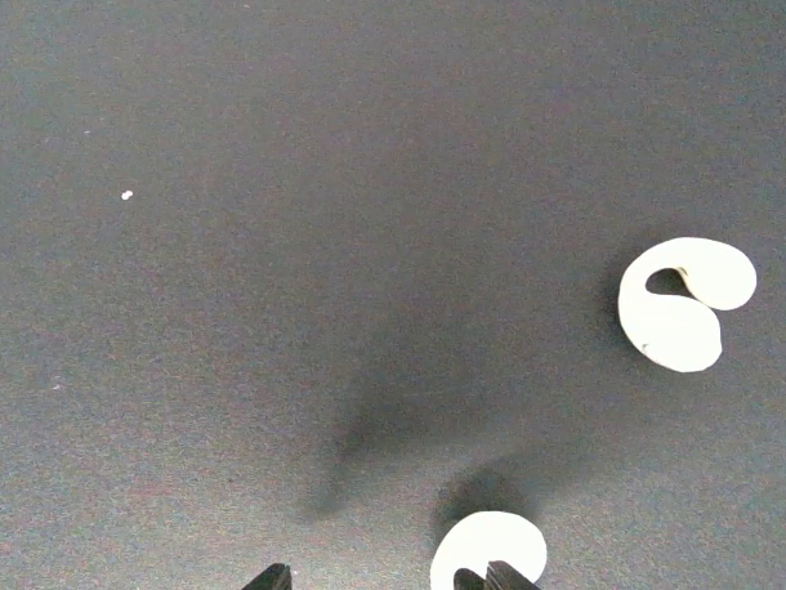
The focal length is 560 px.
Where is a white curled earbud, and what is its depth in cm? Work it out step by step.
Position in the image: (670, 322)
Opposite edges: (648, 357), (711, 240)
Apparent size = sqrt((711 - 648)^2 + (357 - 240)^2) = 133 px
Actual size ≈ 2.8 cm
Distance = focal length * actual size / apparent size = 560 * 2.8 / 133 = 11.8 cm
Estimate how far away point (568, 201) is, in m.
0.126
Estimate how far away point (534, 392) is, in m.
0.124
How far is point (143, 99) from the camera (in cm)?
13.3
